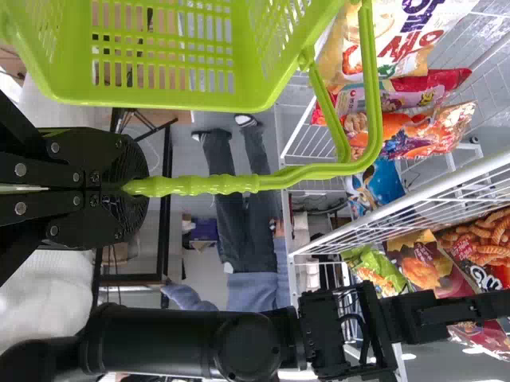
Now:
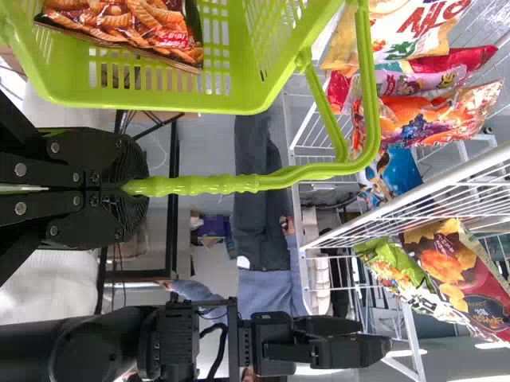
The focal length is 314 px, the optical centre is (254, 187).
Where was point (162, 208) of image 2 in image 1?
[155, 212]
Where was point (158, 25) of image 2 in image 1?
moved
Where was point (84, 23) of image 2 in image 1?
moved
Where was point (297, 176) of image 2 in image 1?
moved
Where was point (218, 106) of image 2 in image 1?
moved
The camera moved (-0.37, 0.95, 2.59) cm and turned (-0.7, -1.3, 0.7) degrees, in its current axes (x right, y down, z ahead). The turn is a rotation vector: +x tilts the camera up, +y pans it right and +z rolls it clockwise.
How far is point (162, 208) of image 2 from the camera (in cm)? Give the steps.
Match in image 1: (155, 212)
Lens distortion: small
Corrected for the turn = (155, 212) rotated by (0.7, 1.3, -0.7) degrees = (163, 209)
Shift in x = 163 - 162 = 1 px, too small to triangulate
Depth ≈ 429.4 cm
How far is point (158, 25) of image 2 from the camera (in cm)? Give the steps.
Match in image 1: it moved, so can't triangulate
Depth ≈ 30.5 cm
